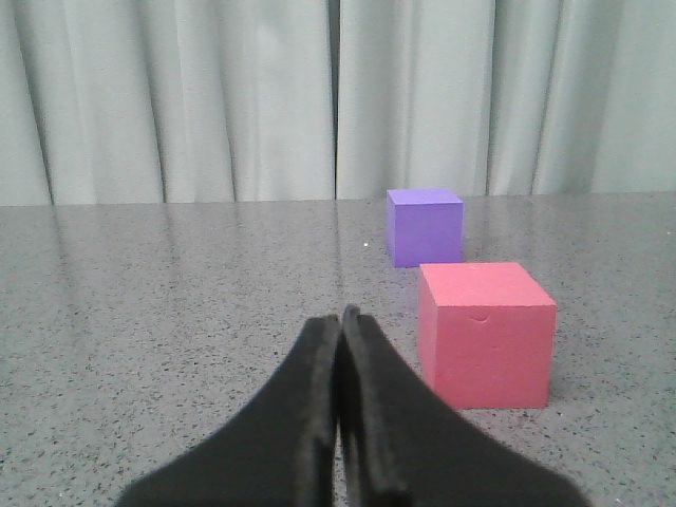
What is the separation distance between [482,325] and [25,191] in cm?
68.7

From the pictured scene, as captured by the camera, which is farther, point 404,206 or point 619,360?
point 404,206

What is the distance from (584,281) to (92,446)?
377mm

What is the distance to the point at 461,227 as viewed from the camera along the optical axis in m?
0.463

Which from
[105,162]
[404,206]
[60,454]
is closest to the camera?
[60,454]

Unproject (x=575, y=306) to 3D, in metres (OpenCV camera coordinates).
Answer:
(0.176, 0.057, 0.389)

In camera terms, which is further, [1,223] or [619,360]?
[1,223]

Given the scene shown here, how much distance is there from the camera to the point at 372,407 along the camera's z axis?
0.078 metres

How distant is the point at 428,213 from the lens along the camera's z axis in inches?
18.04

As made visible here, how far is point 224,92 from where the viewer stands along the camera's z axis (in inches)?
27.48

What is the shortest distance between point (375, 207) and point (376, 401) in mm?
611

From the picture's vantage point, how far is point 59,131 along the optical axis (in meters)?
0.707

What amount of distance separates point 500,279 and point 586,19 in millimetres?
534

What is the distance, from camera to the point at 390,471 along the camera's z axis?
6.2 cm

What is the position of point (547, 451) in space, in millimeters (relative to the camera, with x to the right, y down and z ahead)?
(98, 103, 244)

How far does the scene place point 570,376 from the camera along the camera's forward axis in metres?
0.302

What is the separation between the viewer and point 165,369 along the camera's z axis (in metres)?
0.320

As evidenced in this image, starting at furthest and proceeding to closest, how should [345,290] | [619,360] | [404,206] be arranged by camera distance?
[404,206] → [345,290] → [619,360]

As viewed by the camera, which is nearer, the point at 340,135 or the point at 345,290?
the point at 345,290

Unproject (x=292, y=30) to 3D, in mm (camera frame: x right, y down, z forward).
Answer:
(-60, -258, 670)

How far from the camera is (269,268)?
1.573ft

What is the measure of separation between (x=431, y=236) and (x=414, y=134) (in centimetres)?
28.6

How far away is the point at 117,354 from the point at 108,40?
1.558 ft
